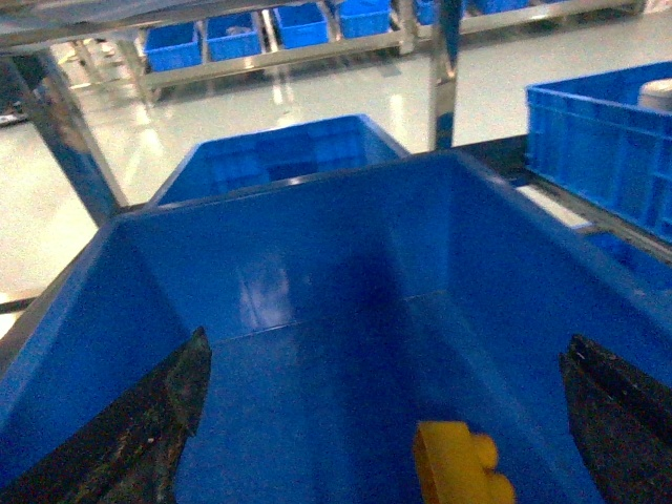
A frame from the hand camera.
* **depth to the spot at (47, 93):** 65.7 cm
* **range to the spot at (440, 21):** 70.4 cm
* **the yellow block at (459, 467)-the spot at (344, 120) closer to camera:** the yellow block at (459, 467)
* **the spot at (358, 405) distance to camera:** 39.2 cm
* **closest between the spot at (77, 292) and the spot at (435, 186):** the spot at (77, 292)
